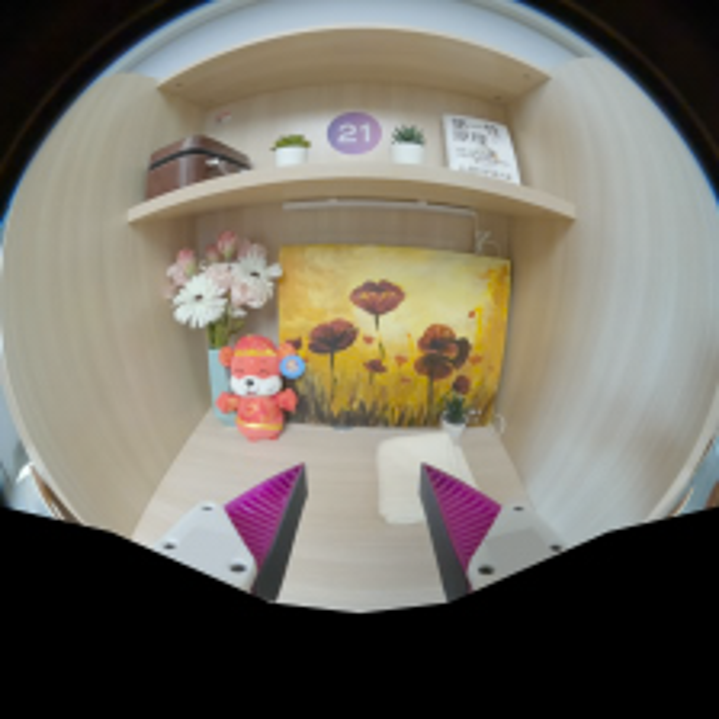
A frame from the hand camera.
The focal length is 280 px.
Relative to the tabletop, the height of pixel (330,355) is 169 millimeters.
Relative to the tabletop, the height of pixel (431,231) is 425 millimeters.
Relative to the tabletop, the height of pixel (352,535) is 0 millimeters.
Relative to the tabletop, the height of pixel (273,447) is 0 millimeters.
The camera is 422 millimeters above the tabletop.
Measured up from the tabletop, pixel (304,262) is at 356 millimeters.
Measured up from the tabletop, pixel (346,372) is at 134 millimeters.
